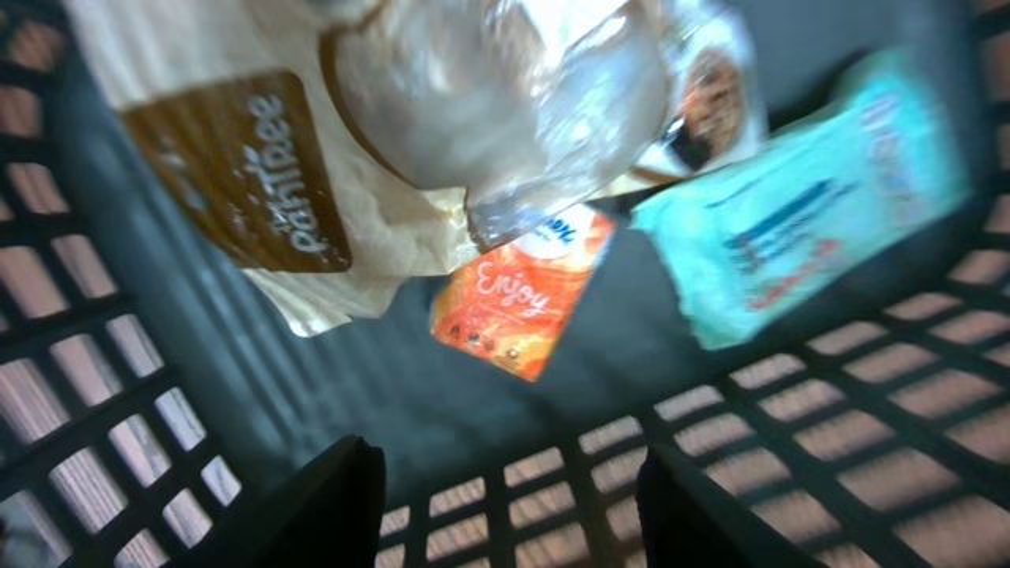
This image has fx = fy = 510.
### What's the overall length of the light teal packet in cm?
12.7 cm.

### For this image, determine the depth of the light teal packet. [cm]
20.0 cm.

